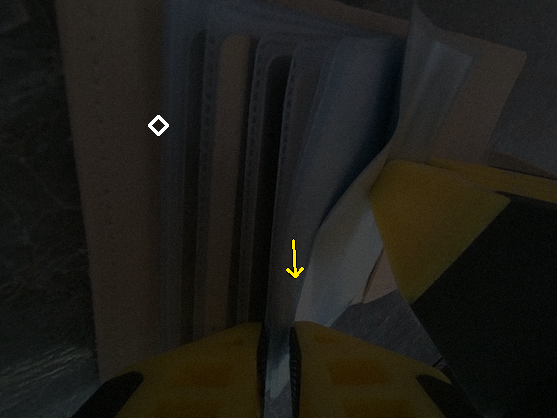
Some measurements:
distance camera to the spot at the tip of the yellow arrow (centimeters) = 10.0
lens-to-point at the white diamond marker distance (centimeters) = 6.7
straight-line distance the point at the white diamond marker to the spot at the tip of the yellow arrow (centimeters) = 5.7
